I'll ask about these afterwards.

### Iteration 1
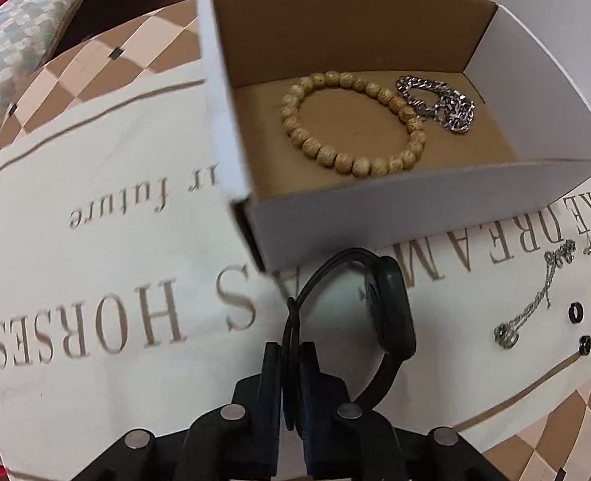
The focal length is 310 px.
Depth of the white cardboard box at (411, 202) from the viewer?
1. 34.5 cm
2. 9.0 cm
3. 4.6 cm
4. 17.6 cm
2.
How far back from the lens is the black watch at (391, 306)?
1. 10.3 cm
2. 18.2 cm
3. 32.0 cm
1.

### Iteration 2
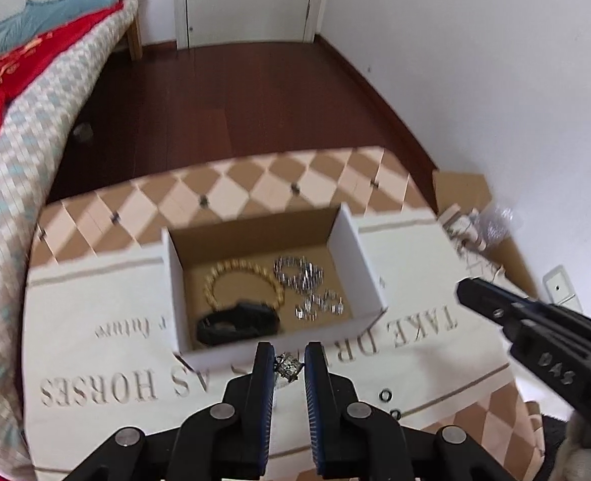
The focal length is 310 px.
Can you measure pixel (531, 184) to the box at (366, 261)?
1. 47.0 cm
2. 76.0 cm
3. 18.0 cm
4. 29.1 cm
2.
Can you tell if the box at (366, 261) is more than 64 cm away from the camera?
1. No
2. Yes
1.

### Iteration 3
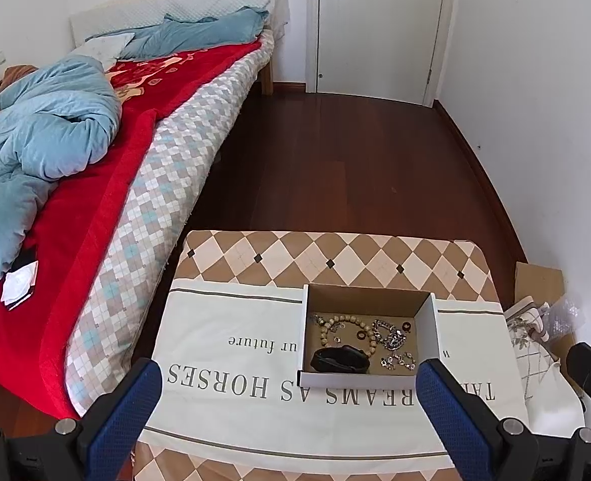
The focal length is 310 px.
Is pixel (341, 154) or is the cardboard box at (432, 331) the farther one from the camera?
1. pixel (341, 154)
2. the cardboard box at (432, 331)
1.
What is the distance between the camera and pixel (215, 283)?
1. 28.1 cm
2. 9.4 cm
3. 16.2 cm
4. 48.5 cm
4.
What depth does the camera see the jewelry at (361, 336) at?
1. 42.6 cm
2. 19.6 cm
1.
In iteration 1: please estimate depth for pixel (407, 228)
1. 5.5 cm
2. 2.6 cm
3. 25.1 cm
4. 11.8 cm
4.
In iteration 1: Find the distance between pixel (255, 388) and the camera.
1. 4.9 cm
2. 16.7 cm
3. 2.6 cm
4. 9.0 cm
4.
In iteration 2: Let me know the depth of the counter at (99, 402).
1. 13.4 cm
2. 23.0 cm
2.
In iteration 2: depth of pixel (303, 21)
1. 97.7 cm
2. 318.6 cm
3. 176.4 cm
3.
